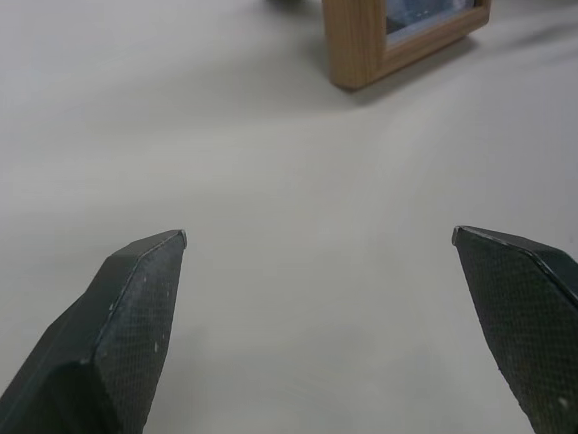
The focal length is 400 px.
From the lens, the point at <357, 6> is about 20 cm away.
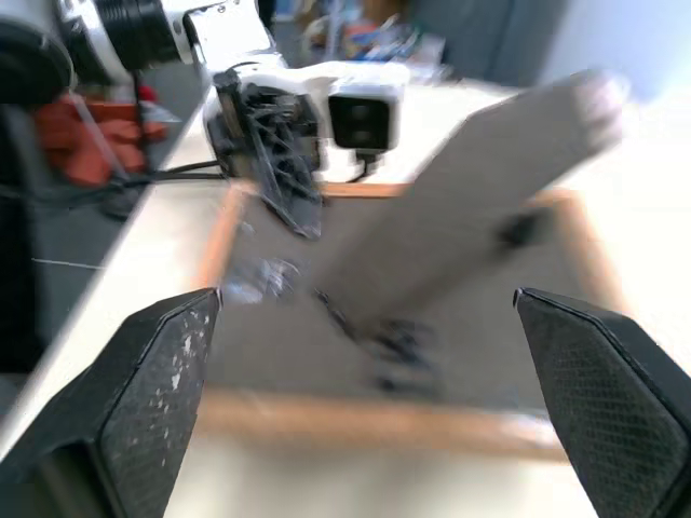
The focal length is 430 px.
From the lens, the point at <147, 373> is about 6 cm away.
